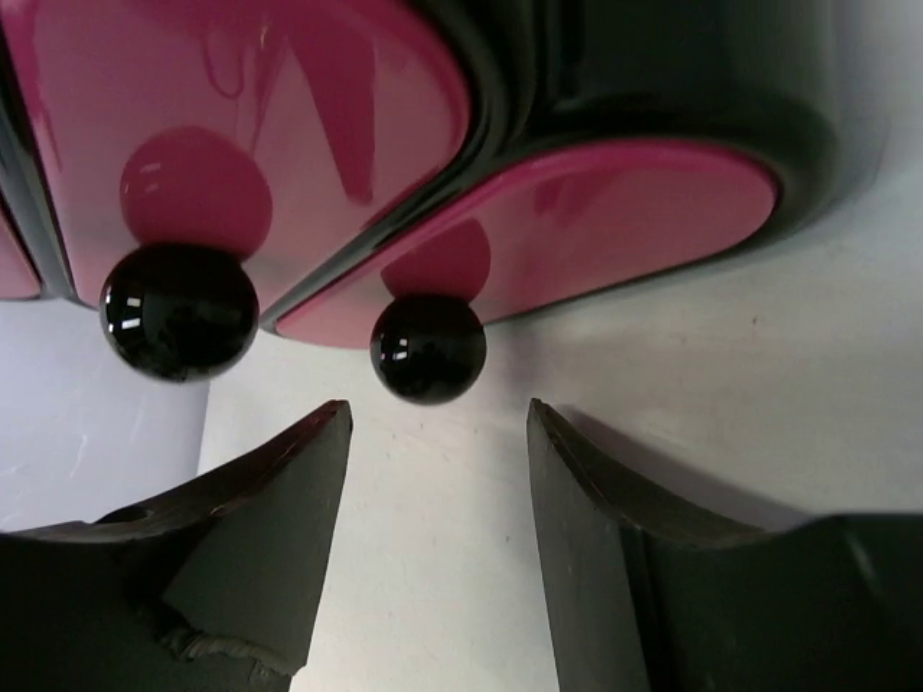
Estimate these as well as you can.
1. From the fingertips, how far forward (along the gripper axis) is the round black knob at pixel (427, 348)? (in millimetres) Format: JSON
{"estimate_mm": 7}
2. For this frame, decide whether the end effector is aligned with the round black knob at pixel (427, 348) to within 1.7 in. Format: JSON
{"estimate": true}
